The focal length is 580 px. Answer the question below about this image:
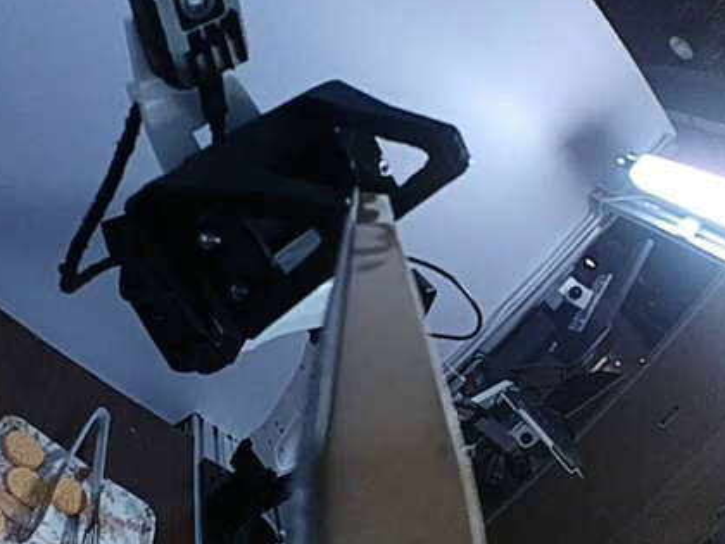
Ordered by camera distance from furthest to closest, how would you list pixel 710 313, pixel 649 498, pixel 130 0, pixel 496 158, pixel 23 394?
pixel 710 313
pixel 649 498
pixel 496 158
pixel 23 394
pixel 130 0

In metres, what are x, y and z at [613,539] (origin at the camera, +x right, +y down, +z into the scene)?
(1.212, 1.289, 2.425)

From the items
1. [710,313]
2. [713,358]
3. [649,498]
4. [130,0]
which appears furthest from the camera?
[710,313]

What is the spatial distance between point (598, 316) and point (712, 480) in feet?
7.05

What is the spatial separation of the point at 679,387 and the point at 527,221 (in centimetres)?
230.2

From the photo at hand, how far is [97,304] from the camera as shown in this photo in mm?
803

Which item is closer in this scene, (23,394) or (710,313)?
(23,394)

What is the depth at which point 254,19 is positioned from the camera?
2.332ft

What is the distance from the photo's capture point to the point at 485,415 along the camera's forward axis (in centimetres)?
101.7

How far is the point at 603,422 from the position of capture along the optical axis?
2938 millimetres

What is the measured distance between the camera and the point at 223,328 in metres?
0.20

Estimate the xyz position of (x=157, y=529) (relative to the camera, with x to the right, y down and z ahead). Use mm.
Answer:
(-245, 307, 620)

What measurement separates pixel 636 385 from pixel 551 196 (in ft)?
7.98

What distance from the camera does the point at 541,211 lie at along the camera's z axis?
929 mm

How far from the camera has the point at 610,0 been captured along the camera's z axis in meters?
2.51

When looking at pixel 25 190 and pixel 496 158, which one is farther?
pixel 496 158

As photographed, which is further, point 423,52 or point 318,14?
point 423,52

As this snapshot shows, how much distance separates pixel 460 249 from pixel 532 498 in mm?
2544

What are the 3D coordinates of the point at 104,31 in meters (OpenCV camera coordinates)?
(-0.341, -0.317, 0.672)

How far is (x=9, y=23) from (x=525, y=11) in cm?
73.8

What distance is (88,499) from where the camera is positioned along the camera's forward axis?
1.822ft

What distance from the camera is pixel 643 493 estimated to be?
2456 millimetres

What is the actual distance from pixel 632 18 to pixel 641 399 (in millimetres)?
1980
